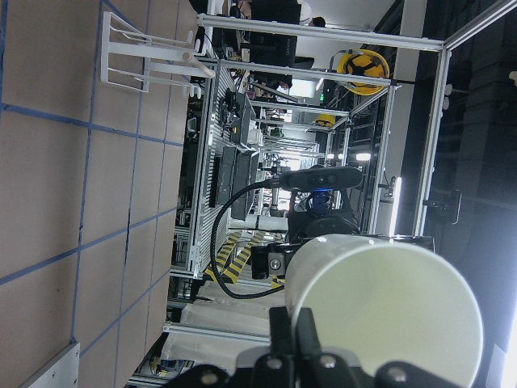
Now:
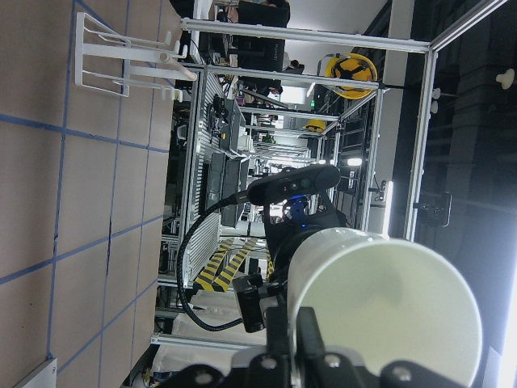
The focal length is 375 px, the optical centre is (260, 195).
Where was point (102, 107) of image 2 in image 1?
[124, 102]
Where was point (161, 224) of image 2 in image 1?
[174, 216]
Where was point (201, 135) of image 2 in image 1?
[213, 128]
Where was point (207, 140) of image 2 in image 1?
[218, 133]
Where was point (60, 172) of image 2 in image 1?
[85, 165]
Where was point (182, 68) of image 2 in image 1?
[202, 65]
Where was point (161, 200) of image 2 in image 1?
[175, 192]
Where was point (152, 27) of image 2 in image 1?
[170, 23]
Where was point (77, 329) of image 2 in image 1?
[98, 315]
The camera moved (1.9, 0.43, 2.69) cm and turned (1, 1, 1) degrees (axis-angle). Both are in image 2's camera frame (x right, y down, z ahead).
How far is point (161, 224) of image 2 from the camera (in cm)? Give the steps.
Same point in image 1: (174, 216)
Lens distortion: small
With the camera's turn undone = (174, 216) rotated by (-1, -1, -1) degrees = (167, 224)
Shift in x = 167 − 161 = 6 px, too small to triangulate
Depth by eye ≈ 138.6 cm
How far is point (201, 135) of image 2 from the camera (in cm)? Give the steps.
Same point in image 1: (213, 128)
Lens distortion: small
With the camera's turn undone = (213, 128) rotated by (-1, -1, -1) degrees = (205, 135)
Shift in x = 205 − 201 = 4 px, too small to triangulate
Depth by eye ≈ 194.3 cm
